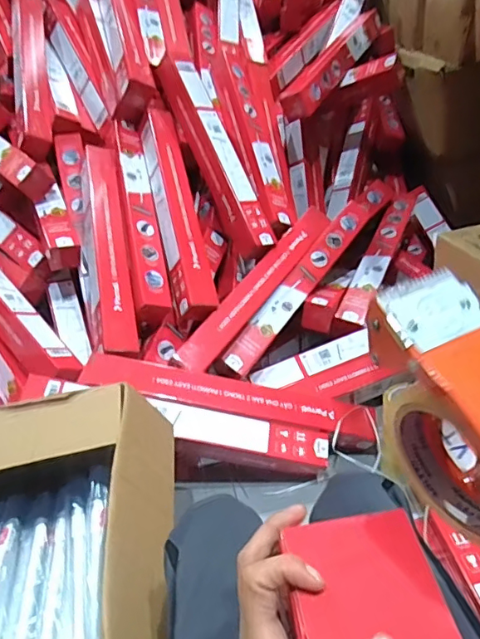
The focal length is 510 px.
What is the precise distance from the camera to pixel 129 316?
1.261 meters

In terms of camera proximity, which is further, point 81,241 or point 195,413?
point 81,241

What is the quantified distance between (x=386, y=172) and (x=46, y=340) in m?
1.689

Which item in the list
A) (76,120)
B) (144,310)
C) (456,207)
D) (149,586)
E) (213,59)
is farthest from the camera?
(456,207)

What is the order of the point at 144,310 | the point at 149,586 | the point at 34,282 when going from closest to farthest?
the point at 149,586 → the point at 144,310 → the point at 34,282

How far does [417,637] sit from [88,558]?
0.622 meters

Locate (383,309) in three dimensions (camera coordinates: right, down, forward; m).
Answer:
(0.079, -0.006, 0.279)

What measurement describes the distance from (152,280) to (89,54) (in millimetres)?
975

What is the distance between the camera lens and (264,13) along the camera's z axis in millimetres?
2173

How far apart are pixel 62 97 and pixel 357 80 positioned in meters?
1.061

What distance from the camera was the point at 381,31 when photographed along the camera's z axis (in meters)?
2.063

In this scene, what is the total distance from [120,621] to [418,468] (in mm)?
442

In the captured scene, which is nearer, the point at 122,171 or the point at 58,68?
the point at 122,171

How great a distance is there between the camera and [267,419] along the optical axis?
122.1cm

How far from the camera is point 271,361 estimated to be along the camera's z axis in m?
1.655

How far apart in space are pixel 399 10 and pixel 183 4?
0.914 m

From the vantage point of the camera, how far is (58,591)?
2.449ft

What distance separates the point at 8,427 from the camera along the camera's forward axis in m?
0.924

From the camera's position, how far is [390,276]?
5.820 feet

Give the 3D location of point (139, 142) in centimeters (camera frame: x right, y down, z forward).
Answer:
(-31.4, -55.7, 160.0)

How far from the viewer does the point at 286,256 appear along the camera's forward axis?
150.9cm

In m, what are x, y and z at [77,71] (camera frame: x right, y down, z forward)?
(-0.568, -0.868, 1.784)

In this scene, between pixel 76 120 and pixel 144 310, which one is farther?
pixel 76 120
